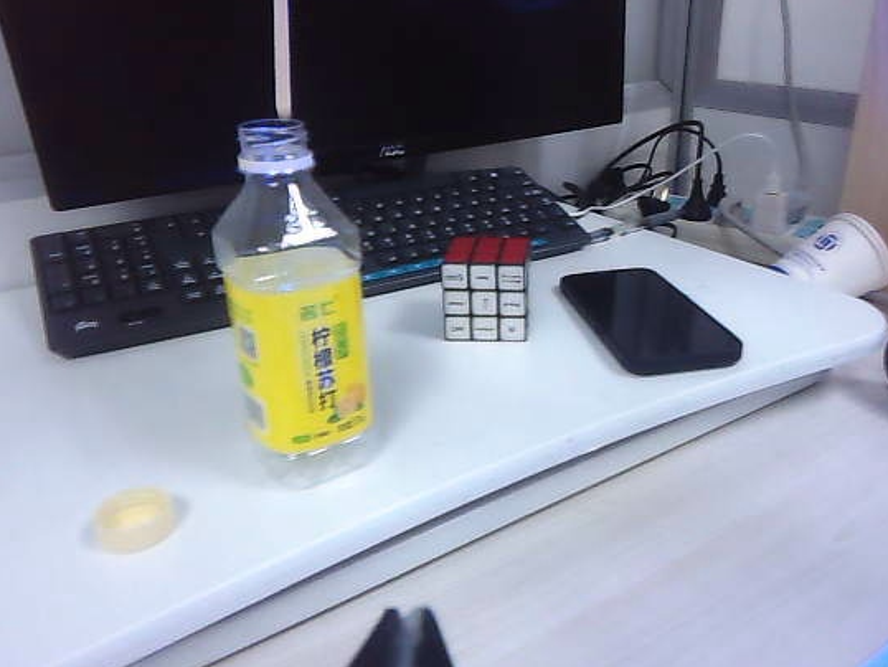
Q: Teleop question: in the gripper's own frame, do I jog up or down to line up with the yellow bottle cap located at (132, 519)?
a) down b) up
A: a)
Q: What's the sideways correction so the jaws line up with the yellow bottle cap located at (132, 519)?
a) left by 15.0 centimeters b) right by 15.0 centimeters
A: a)
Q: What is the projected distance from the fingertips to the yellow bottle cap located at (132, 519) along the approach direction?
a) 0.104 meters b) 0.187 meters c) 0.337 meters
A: b)
